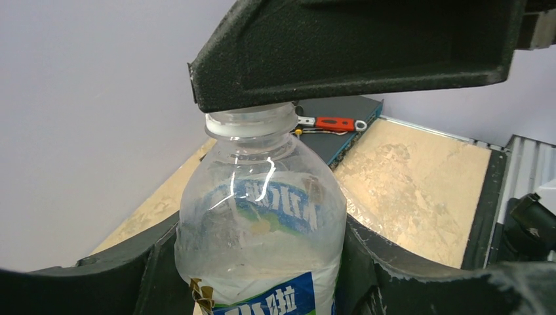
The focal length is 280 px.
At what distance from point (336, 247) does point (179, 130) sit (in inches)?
28.89

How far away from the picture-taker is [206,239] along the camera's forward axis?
9.5 cm

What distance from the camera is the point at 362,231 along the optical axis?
0.10 m

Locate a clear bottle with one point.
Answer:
(262, 216)

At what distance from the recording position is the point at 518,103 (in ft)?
2.10

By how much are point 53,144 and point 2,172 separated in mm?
85

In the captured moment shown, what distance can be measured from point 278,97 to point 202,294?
7.2 cm

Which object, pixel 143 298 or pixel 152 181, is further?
pixel 152 181

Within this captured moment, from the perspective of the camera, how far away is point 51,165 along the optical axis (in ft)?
1.77

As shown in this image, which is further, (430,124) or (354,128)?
(430,124)

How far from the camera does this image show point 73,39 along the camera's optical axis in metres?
0.51

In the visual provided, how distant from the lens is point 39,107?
1.626 ft

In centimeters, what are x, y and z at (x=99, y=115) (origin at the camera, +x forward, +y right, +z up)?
(58.2, -37.8, 9.0)

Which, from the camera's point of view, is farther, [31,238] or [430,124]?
[430,124]

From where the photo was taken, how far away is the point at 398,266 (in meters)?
0.07

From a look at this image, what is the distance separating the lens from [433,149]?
71.6cm

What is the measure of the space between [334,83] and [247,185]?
4.3cm

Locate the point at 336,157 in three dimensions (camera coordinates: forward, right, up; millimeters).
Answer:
(694, 133, 2)
